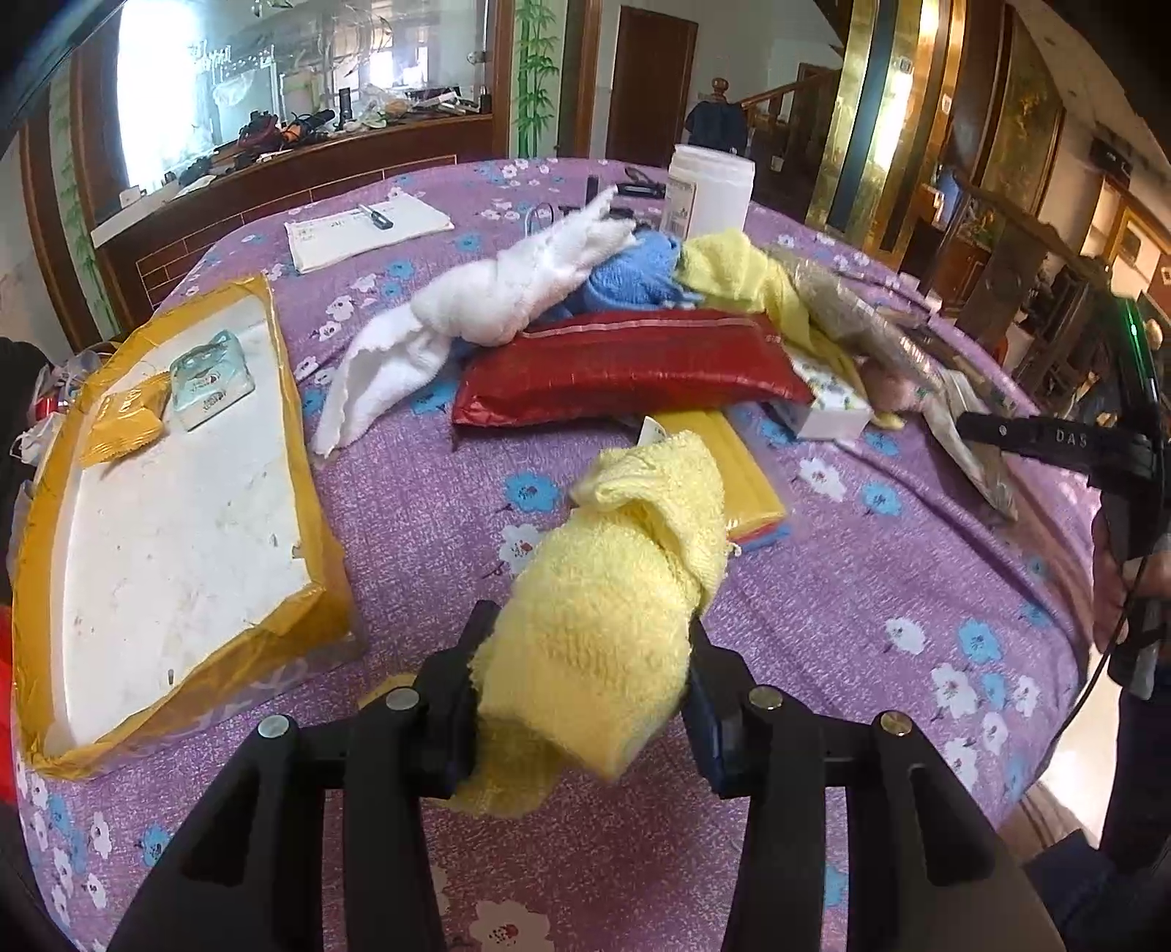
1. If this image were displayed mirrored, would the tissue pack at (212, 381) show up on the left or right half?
right
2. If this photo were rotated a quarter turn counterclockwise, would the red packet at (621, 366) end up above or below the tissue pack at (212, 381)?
above
